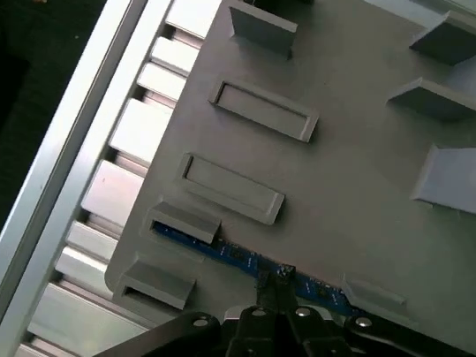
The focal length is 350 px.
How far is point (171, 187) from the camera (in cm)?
19.6
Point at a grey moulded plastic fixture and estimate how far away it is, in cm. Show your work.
Location: (460, 42)
Edges: (433, 116), (473, 18)
Apparent size = sqrt((473 - 433)**2 + (116 - 18)**2) = 106 px
Real size ~ 5.0 cm
Distance = focal length * real size / apparent size = 350 * 5.0 / 106 = 16.5 cm
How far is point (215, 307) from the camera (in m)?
0.196
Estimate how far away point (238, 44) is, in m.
0.197
